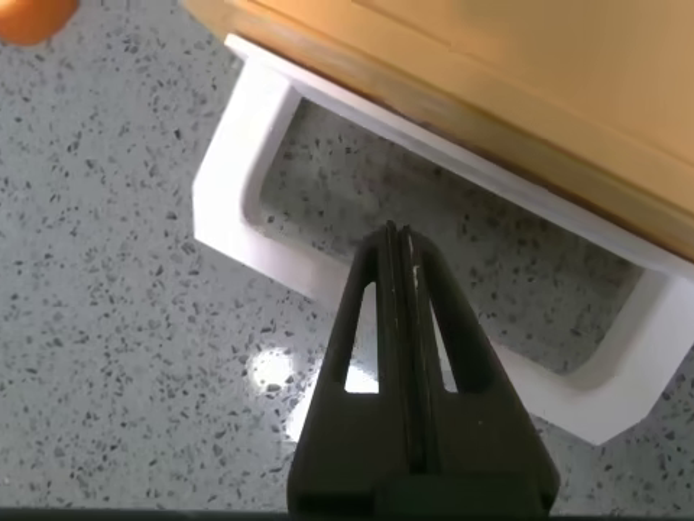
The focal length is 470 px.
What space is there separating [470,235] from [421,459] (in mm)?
113

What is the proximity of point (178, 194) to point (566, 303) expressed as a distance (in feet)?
0.496

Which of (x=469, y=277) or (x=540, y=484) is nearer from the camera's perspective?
(x=540, y=484)

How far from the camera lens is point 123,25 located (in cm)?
17.9

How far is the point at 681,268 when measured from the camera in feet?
0.379

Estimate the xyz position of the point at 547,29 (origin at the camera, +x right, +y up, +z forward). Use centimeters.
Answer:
(3.9, 4.5, 9.0)

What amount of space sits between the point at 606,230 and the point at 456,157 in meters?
0.042

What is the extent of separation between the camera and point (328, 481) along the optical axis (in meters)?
0.067

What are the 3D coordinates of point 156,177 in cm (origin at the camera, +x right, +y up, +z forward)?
(-7.3, 3.2, 18.3)

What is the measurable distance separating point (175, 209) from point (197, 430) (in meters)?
0.089

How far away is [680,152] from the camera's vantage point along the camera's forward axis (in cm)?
8.9

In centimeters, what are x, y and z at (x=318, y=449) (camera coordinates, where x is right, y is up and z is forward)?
(-0.4, -2.9, 7.1)

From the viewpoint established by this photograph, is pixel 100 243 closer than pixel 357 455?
No

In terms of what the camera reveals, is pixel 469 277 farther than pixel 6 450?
No

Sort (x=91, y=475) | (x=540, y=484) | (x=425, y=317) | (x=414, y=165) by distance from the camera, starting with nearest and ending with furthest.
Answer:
1. (x=540, y=484)
2. (x=425, y=317)
3. (x=414, y=165)
4. (x=91, y=475)

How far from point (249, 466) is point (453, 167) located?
141mm

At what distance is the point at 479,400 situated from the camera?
0.077 meters

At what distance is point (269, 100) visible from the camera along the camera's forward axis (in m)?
0.132

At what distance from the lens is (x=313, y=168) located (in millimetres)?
176

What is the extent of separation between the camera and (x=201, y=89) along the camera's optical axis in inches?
7.01

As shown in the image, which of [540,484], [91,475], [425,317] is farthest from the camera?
[91,475]

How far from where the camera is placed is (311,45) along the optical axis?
10.1cm

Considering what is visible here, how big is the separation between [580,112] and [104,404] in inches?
7.86
